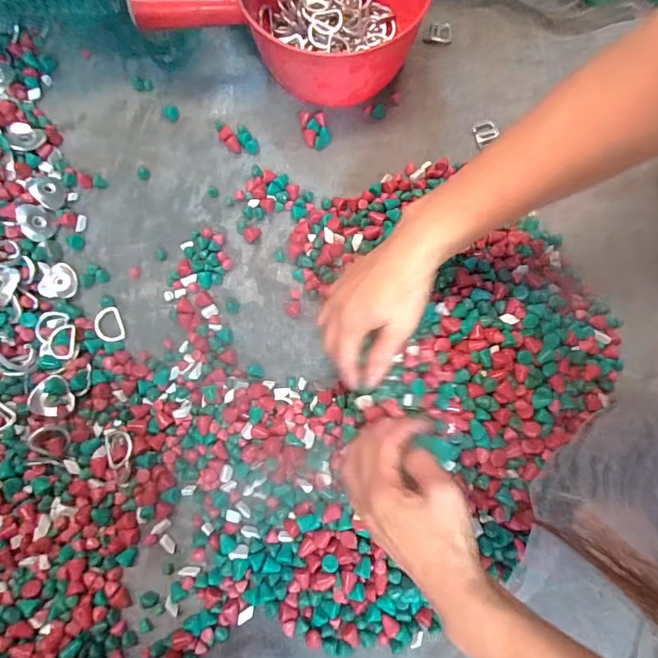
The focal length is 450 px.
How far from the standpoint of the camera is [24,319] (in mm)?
408

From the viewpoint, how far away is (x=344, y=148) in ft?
1.56

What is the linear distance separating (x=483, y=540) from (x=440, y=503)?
0.11 m

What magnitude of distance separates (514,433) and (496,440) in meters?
0.02

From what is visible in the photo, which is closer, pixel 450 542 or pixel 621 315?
pixel 450 542

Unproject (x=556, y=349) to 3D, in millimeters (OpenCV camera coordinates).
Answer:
(204, 19, 403)

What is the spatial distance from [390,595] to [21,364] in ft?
1.23

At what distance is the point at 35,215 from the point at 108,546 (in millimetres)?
316

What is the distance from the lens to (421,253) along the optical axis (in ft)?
1.04

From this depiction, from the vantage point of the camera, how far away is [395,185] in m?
0.47

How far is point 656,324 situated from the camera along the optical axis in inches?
16.85

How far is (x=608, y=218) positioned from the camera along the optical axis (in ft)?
1.46

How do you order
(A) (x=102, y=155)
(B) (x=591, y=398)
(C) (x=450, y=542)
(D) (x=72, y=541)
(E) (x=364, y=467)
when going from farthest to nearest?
1. (A) (x=102, y=155)
2. (B) (x=591, y=398)
3. (D) (x=72, y=541)
4. (E) (x=364, y=467)
5. (C) (x=450, y=542)

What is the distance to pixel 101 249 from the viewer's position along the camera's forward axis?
0.45 metres

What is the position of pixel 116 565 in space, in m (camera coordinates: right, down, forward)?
(-0.180, 0.201, 0.380)

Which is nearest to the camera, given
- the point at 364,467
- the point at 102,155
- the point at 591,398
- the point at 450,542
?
the point at 450,542

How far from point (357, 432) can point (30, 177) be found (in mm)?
404

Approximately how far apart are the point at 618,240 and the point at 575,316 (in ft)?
0.30

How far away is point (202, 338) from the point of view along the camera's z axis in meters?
0.42

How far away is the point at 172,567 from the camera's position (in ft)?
1.27

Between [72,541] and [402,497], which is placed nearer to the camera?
[402,497]

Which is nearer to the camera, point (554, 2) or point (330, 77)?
point (330, 77)

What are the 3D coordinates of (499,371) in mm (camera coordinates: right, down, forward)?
(147, 37, 388)
